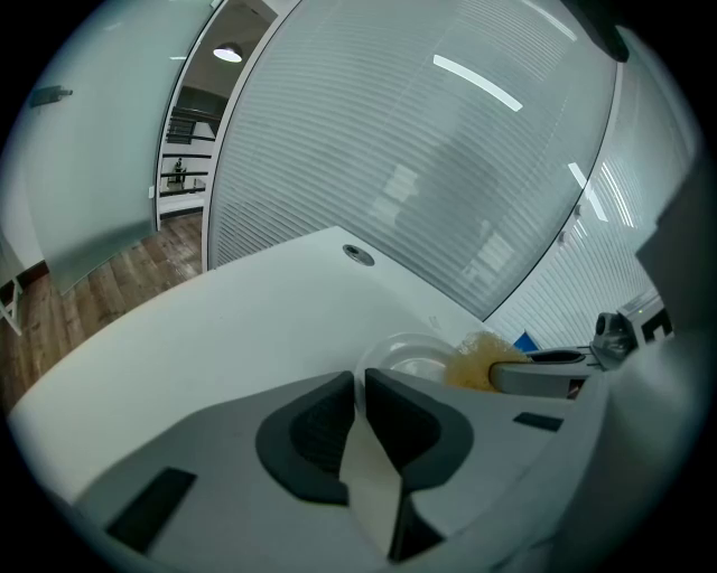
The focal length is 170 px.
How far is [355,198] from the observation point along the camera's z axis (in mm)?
401

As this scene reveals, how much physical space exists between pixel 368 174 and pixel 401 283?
281 mm

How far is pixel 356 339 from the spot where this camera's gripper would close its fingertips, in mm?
47

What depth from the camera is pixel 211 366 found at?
0.254 feet

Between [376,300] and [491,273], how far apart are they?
0.37 m

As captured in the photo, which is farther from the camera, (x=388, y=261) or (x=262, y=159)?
(x=262, y=159)

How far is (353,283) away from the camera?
0.751 feet

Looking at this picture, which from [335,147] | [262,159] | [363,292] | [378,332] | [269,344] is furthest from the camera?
[262,159]

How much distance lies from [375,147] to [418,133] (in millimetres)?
104

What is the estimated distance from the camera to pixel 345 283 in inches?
8.64

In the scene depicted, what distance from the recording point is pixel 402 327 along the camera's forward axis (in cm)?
20.8

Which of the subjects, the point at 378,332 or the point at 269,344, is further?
the point at 378,332

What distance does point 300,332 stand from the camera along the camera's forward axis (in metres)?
0.13

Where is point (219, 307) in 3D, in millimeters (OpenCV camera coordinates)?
(-105, 17, 107)

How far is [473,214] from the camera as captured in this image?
0.34 m

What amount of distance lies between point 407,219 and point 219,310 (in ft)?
1.33

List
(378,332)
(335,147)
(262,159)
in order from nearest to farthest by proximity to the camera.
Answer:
(378,332), (335,147), (262,159)

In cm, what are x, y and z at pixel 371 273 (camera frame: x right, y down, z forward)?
(2.4, -2.0, 27.8)

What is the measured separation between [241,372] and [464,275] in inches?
19.11

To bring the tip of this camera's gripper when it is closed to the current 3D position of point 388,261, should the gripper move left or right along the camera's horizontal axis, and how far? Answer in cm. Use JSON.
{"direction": "right", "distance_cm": 5.8}

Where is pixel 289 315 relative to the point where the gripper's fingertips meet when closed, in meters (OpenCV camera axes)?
(-0.066, -0.028, 0.029)

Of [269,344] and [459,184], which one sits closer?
[269,344]

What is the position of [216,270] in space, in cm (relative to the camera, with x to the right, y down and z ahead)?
(-12.8, -1.4, 12.8)

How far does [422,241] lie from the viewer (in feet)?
1.31

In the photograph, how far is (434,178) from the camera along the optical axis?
331 mm

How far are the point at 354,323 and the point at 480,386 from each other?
0.14 metres

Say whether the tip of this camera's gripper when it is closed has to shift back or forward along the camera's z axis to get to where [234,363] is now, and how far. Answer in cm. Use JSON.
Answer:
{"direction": "back", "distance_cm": 2.2}
